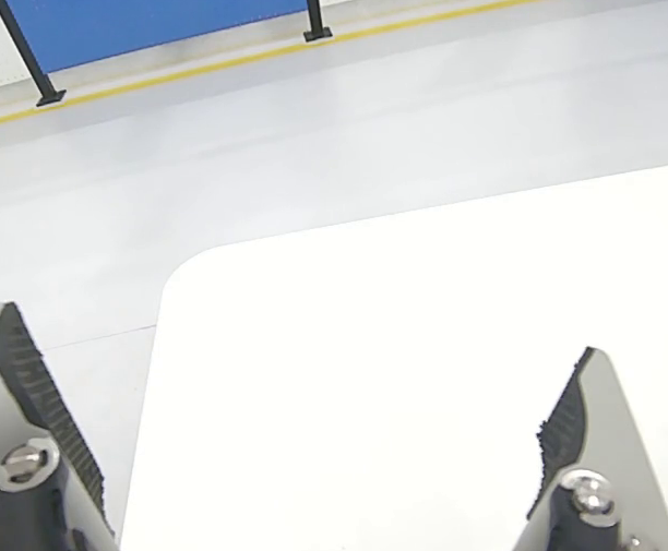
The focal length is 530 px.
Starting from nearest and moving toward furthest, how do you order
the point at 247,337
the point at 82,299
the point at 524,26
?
the point at 247,337, the point at 82,299, the point at 524,26

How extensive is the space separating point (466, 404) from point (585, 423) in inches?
8.13

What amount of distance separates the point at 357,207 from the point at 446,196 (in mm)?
263

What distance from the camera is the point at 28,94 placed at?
2.59m

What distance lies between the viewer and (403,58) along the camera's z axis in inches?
91.43

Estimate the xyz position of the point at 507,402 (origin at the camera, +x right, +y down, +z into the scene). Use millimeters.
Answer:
(99, 73, 299)

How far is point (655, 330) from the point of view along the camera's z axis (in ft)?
1.07

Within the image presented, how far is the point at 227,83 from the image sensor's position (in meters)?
2.41

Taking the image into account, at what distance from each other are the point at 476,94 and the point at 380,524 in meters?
1.98

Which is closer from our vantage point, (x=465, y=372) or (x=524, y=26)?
(x=465, y=372)

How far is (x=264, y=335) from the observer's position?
14.11 inches

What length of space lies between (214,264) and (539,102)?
1788mm

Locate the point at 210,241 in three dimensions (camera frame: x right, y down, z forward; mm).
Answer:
(-377, -103, 1593)

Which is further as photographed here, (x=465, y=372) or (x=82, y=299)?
(x=82, y=299)

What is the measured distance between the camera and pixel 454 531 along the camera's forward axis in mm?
247

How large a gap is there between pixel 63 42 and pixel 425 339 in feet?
8.98

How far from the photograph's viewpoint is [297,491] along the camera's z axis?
0.891 feet

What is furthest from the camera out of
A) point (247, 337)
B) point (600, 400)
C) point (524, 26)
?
point (524, 26)

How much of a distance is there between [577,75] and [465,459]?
2.08 meters

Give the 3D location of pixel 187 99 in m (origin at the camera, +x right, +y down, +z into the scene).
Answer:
(-0.651, -0.778, 2.354)

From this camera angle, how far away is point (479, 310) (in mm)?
353

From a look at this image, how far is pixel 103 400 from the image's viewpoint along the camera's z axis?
4.002 feet

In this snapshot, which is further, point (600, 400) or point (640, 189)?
point (640, 189)
